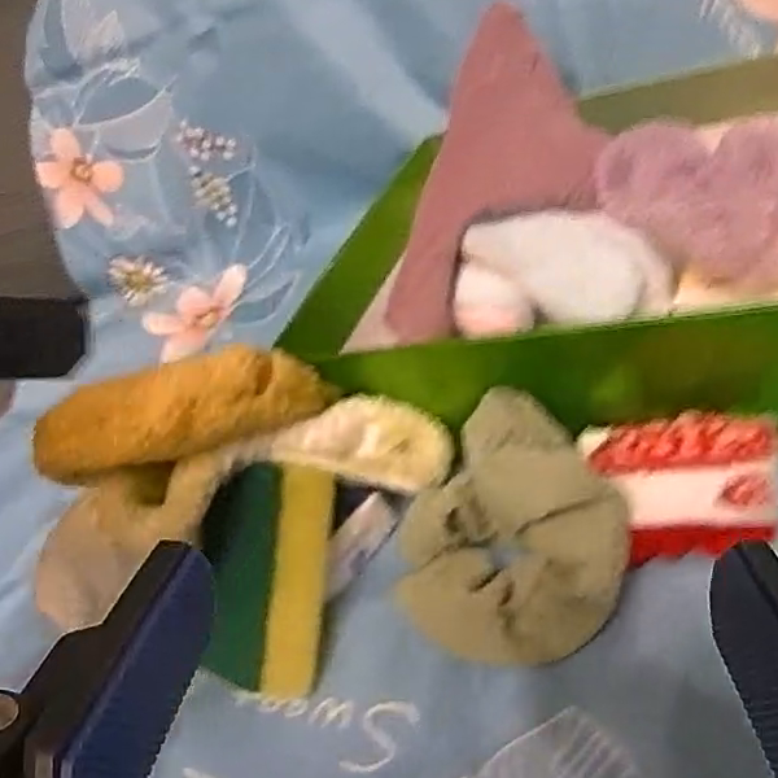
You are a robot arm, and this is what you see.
Starting from the centre of the picture, which direction leads away from the olive scrunchie at pixel 512,554, right or left? left
Where would you grab the orange plush, its right or left side, to pull it in toward the middle of the image? right
Two claims: the olive scrunchie at pixel 512,554 is to the left of the orange plush, or the olive scrunchie at pixel 512,554 is to the right of the orange plush, from the camera's view. Which direction appears in the true claim: right or left? right
For a person standing where the camera is and facing the same way, which hand, left or right, is farther from the green box at pixel 629,372? left
Reading the photo row by row from the top, which of the lilac scrunchie at pixel 733,191 or the orange plush would you reach first? the lilac scrunchie
